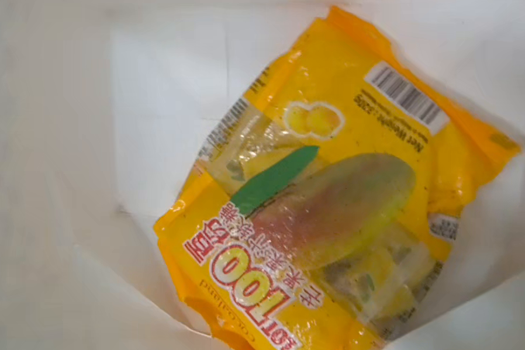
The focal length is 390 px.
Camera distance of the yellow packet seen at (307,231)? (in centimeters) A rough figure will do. Approximately 21 centimeters
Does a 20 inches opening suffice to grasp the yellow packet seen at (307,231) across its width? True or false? True
